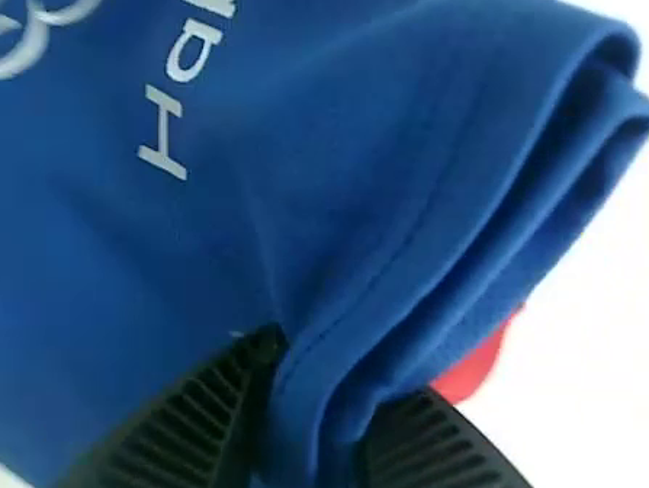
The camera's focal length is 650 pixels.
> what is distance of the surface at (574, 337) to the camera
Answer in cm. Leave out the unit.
26.6
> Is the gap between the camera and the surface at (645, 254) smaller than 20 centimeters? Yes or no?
No.
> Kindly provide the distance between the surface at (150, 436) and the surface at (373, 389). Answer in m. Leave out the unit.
0.037
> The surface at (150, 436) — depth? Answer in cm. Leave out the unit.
9.8
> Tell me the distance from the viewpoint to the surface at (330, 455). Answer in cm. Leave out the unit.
11.2
